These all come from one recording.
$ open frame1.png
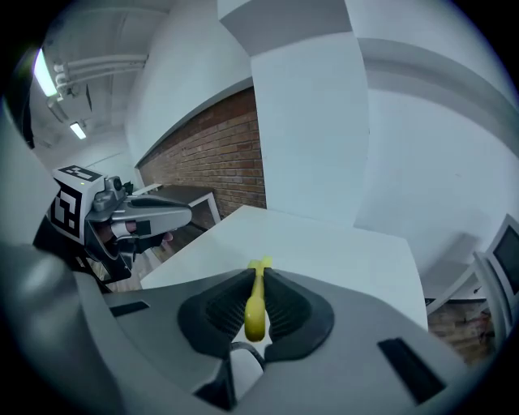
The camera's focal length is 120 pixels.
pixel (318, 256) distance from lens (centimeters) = 35
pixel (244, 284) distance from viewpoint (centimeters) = 9
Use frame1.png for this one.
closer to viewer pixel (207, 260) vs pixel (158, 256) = pixel (207, 260)
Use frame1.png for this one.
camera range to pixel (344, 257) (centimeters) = 32
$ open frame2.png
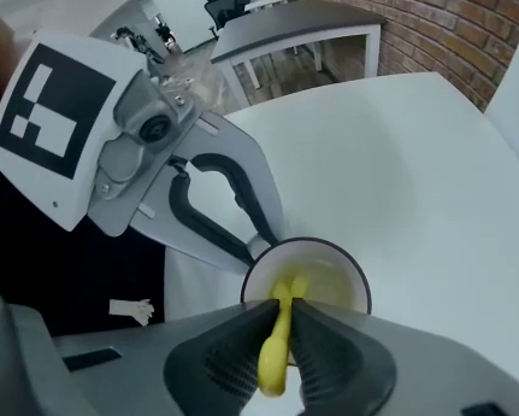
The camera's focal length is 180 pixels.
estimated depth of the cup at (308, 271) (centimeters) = 14
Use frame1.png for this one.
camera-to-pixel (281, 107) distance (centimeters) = 38
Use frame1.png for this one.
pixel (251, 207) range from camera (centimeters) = 67
